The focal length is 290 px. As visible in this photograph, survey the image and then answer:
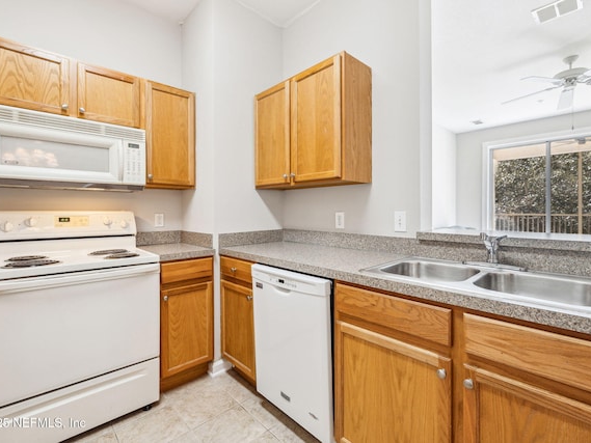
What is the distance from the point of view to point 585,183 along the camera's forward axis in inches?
166

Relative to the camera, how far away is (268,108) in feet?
7.34

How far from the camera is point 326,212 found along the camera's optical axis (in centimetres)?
225

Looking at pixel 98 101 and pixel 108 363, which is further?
pixel 98 101

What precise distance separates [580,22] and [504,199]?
329cm

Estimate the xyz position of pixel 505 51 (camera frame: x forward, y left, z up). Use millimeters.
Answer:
(2822, -2074, 1682)

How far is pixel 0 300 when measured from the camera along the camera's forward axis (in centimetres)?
136

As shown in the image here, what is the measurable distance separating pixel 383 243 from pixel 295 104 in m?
1.11

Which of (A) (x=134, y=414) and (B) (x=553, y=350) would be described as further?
(A) (x=134, y=414)

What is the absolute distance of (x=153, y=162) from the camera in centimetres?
215

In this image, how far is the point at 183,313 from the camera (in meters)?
1.98

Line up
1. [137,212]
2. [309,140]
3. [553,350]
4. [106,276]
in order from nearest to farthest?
[553,350] < [106,276] < [309,140] < [137,212]

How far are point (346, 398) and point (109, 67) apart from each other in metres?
2.69

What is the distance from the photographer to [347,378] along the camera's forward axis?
131 cm

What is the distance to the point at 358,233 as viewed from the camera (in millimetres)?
2020

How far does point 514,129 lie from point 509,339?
5539 millimetres

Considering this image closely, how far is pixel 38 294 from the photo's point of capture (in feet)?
4.73

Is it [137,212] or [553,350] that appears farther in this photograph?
[137,212]

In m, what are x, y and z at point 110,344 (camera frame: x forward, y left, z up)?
(1.63, 1.01, -0.68)

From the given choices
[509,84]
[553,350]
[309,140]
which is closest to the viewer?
[553,350]

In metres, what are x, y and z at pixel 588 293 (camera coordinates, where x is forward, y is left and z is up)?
(1.10, -1.14, -0.28)

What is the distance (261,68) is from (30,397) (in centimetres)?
255

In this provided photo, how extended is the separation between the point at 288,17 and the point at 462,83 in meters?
2.40
